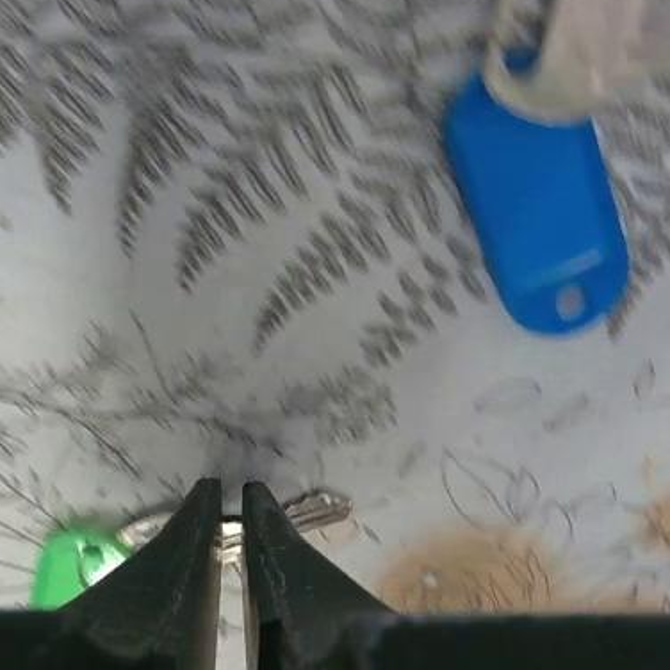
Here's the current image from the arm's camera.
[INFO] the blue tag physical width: 0.9 in
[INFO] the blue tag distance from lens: 4.4 in
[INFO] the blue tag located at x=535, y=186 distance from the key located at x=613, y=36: 0.9 in
